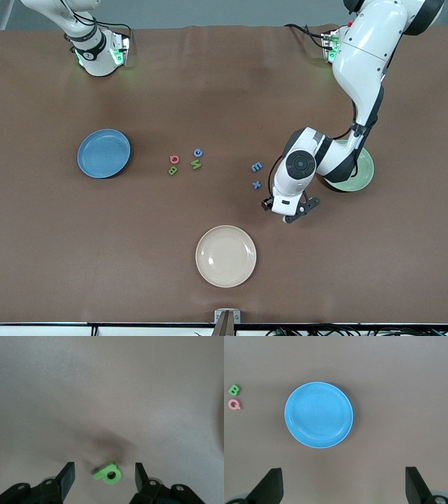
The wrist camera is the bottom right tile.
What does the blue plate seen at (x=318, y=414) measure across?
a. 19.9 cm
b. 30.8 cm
a. 19.9 cm

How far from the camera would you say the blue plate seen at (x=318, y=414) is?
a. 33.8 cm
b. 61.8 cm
b. 61.8 cm

